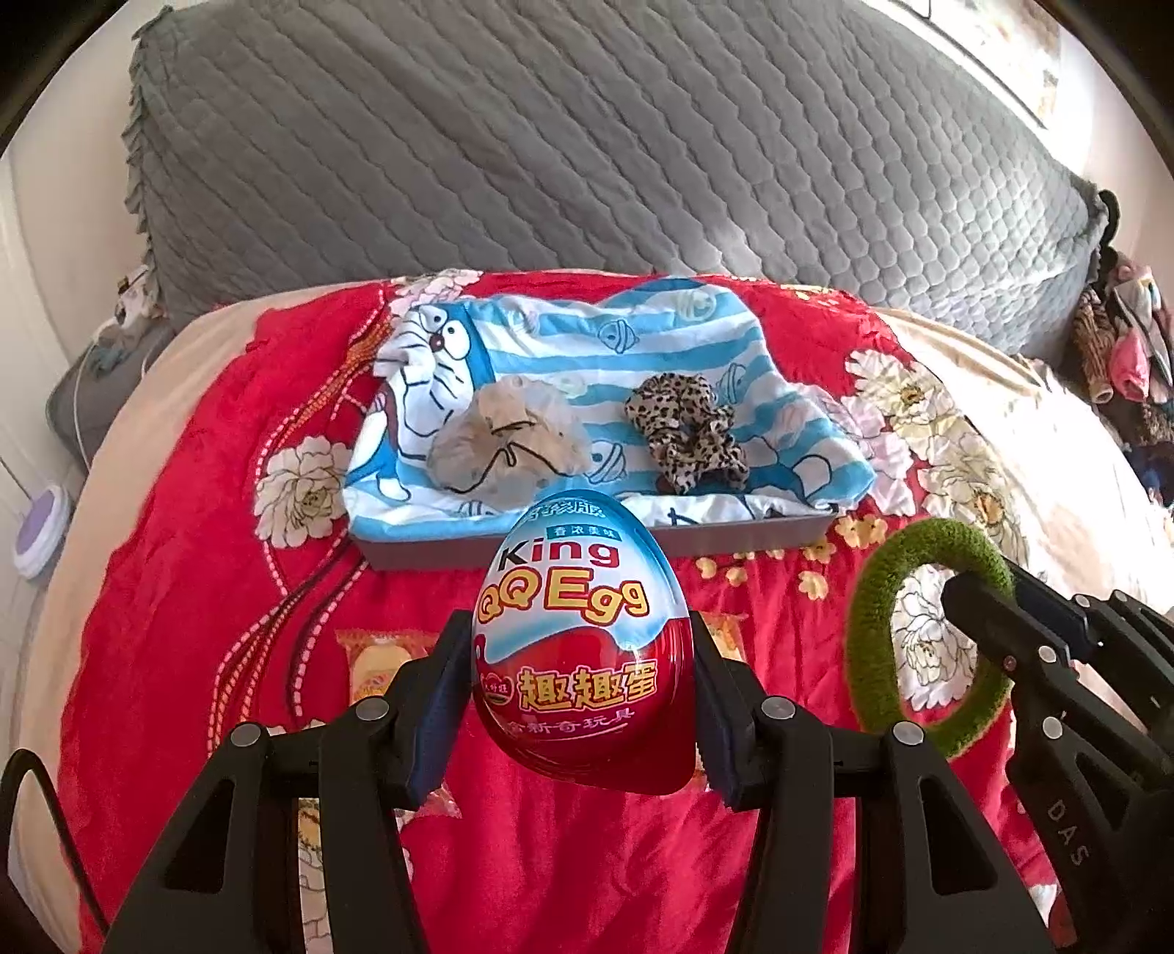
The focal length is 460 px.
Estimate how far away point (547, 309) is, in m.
0.363
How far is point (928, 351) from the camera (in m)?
0.486
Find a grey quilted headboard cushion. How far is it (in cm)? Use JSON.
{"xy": [588, 147], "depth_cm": 43.1}
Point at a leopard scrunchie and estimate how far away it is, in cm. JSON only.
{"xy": [690, 430], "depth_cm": 30.0}
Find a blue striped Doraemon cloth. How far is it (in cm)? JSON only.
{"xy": [588, 346], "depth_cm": 37.8}
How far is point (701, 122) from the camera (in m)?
0.409
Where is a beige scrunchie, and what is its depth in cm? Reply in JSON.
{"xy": [507, 437], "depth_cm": 26.7}
